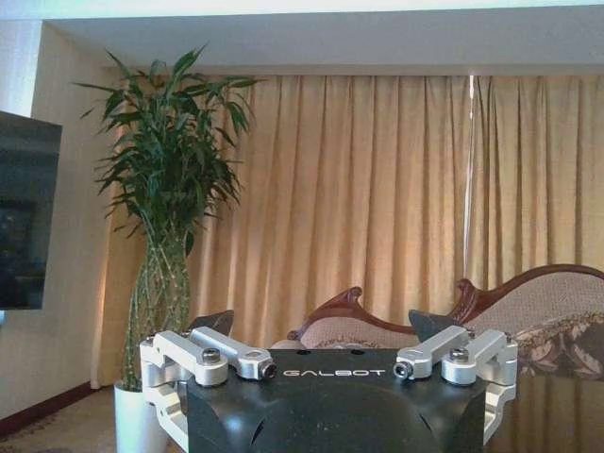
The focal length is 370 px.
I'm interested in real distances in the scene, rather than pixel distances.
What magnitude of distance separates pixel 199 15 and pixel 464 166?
6.053ft

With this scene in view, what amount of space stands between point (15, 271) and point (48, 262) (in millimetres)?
427

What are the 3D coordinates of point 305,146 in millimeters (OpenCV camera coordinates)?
(13, -595, 2625)

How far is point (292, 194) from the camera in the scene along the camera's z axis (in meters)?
2.600

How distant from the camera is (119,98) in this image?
211.8 centimetres

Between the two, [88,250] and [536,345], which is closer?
[536,345]

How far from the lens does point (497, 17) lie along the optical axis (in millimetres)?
1831

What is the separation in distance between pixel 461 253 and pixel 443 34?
51.42 inches

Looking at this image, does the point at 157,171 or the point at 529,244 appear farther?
the point at 529,244

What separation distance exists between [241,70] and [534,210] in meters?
2.189

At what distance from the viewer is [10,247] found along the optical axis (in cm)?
176.8

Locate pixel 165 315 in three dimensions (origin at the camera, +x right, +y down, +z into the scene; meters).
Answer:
(-0.747, 0.460, 2.005)

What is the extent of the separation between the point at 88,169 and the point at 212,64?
42.81 inches

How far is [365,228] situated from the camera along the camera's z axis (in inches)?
98.56

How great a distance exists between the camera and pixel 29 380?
82.92 inches

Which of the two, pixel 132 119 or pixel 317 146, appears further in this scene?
pixel 317 146

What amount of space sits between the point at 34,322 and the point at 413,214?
240.5 cm

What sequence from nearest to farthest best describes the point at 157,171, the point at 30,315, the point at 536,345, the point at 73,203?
the point at 536,345 → the point at 157,171 → the point at 30,315 → the point at 73,203

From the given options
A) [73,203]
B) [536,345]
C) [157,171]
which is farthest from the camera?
[73,203]

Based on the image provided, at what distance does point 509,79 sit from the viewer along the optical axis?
2526mm

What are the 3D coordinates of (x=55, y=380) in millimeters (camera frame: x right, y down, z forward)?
(-1544, 933, 2288)

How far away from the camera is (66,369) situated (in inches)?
93.27

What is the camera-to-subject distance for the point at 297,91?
8.776 ft
